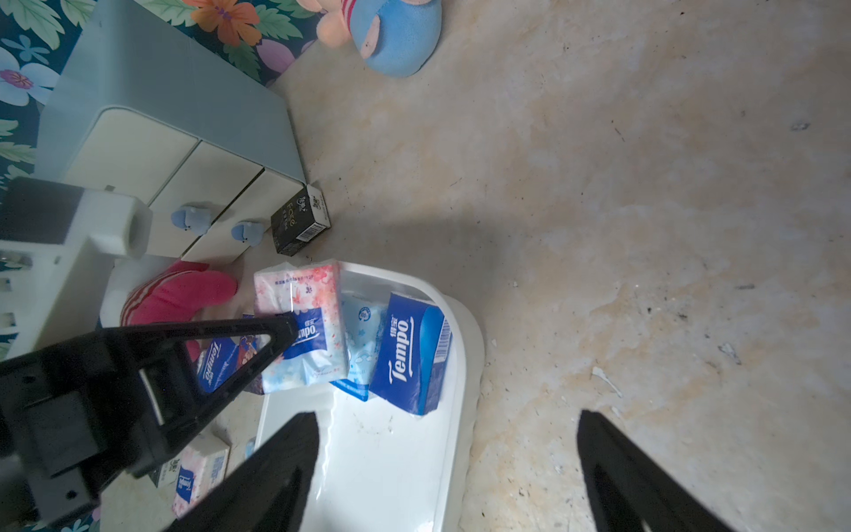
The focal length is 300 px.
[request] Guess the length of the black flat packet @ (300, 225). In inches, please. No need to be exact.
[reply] It's about 3 inches long.
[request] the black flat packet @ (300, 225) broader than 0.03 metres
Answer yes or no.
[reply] yes
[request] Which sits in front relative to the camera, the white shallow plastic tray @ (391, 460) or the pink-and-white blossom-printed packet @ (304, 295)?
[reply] The pink-and-white blossom-printed packet is closest.
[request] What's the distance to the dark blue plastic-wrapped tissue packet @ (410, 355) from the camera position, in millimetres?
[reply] The dark blue plastic-wrapped tissue packet @ (410, 355) sits about 203 millimetres away.
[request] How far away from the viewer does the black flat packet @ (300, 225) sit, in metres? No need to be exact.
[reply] It's 0.31 metres away.
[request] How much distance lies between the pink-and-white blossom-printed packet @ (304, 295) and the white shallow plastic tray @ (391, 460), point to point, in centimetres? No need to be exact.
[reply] roughly 15 centimetres
